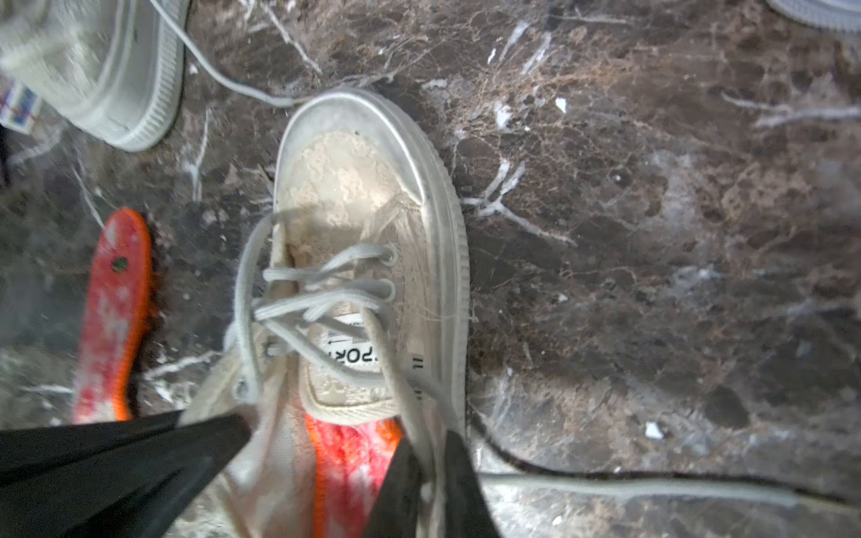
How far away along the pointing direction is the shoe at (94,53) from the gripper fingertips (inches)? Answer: Counting only the direction the gripper points, the shoe at (94,53) is ahead of the jaw tips by 7 inches.
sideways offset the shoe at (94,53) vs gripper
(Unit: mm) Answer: I need to move sideways to line up with the shoe at (94,53), and the move is 227 millimeters left.
